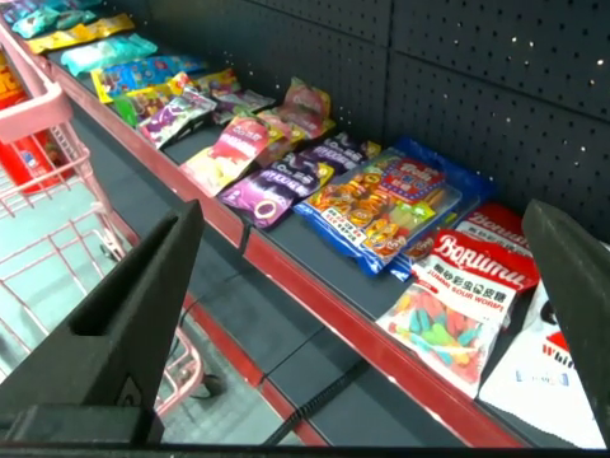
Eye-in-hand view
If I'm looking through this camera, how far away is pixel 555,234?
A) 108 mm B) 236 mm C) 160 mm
A
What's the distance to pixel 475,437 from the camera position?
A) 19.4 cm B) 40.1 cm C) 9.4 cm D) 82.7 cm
B
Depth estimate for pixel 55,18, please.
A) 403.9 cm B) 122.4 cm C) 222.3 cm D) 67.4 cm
B
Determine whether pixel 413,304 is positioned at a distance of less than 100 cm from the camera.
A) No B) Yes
B
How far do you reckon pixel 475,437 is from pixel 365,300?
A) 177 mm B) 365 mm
A
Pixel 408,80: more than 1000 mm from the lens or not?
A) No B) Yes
A
